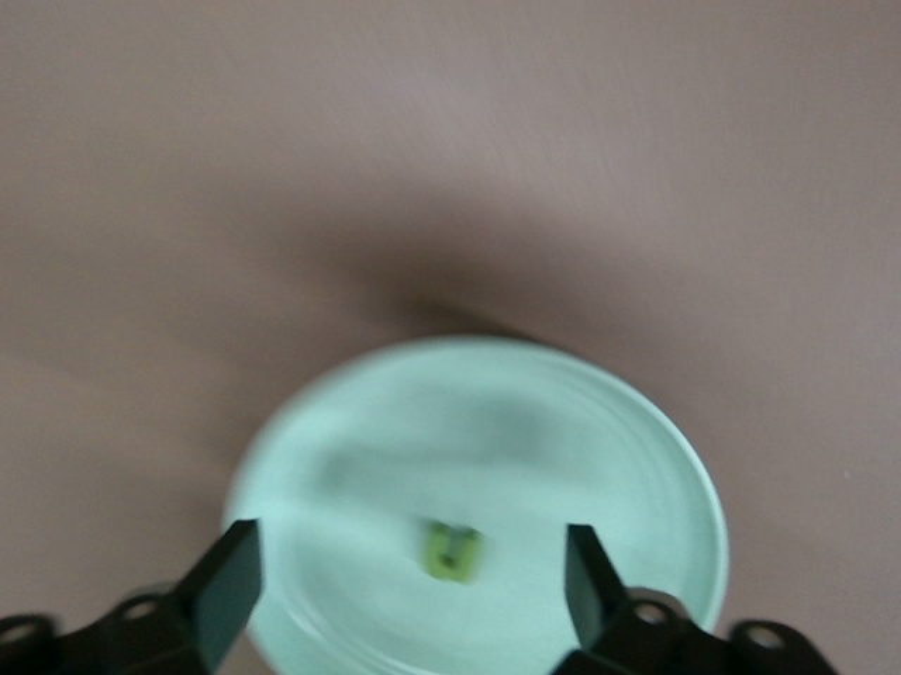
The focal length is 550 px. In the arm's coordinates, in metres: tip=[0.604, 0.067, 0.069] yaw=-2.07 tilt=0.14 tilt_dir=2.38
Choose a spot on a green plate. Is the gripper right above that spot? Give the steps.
Green plate: pixel (442, 456)
Going straight down, the gripper lands at: (431, 444)
Error right in the picture ≈ 0.004 m
Error up in the picture ≈ -0.006 m
Picture right, in the arm's axes = (cos(yaw), sin(yaw)) = (cos(-2.07), sin(-2.07)) = (-0.479, -0.878)
Picture up, in the arm's axes = (-sin(yaw), cos(yaw)) = (0.878, -0.479)
Move = error right × picture right + error up × picture up = 0.004 × (-0.479, -0.878) + (-0.006) × (0.878, -0.479) = (-0.007, -0.001) m
Target = tip + move = (0.604, 0.067) + (-0.007, -0.001) = (0.597, 0.066) m
Distance to move = √((-0.007)² + (-0.001)²) = 0.007 m
Lined up (within 0.02 m)? 0.007 < 0.02, so yes
